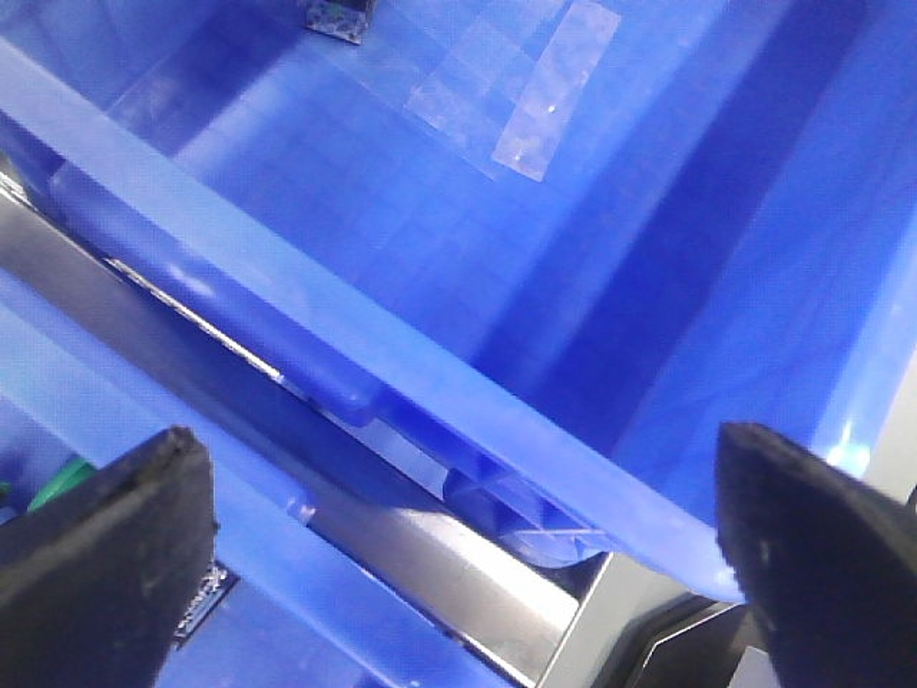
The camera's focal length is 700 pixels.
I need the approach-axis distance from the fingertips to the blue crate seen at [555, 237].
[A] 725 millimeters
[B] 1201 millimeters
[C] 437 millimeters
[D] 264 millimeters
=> D
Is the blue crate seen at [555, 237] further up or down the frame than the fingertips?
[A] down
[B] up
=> B
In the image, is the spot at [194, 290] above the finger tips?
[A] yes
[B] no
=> A
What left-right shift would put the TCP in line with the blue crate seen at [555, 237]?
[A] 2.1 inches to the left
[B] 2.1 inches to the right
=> B
